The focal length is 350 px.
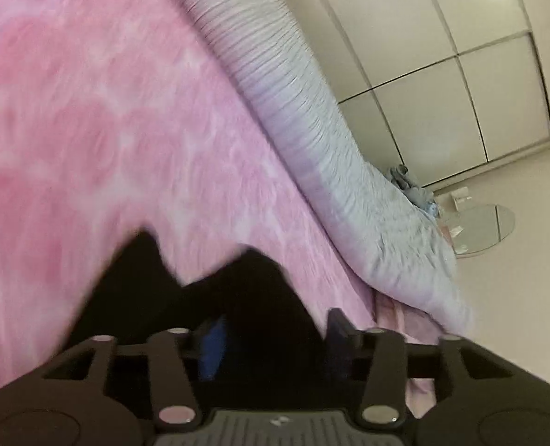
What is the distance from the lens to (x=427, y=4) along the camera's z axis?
1603 mm

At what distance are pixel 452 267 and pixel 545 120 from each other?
1.747 meters

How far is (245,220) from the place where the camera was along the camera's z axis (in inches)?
21.54

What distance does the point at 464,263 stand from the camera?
5.662ft

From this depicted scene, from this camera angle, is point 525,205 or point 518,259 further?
point 525,205

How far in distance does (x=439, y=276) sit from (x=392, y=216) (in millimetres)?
265

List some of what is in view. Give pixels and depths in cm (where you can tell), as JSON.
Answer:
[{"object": "round mirror", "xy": [486, 228]}, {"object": "pale ribbed cover", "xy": [267, 75], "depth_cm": 66.0}]

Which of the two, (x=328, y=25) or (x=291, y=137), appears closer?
(x=291, y=137)

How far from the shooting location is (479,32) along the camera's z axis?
1630 mm

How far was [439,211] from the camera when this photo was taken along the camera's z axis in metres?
1.997

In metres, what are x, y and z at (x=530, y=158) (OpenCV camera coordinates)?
(1.883, -0.489, 2.023)

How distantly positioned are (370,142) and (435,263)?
1.299 meters

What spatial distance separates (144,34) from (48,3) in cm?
18.8

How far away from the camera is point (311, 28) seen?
1.812 metres

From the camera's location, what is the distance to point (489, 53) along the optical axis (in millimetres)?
1694

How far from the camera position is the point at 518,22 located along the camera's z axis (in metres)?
1.510

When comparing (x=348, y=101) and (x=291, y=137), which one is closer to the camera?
(x=291, y=137)

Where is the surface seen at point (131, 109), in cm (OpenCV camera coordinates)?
(-17.3, -13.7, 37.8)
